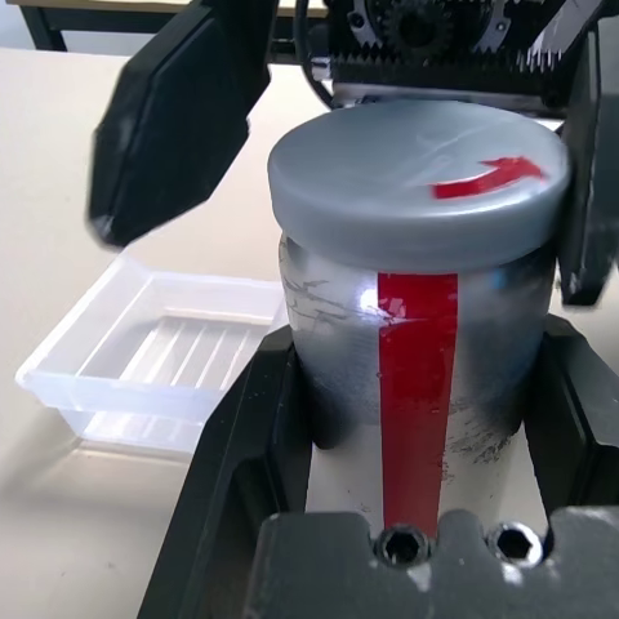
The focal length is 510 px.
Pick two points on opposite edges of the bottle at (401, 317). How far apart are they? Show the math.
Actual span: about 4.8 cm
Opposite edges: (289, 317), (543, 317)
Apparent span = 543 - 289 = 254 px
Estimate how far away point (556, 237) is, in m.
0.084
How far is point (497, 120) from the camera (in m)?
0.094
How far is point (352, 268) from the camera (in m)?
0.079
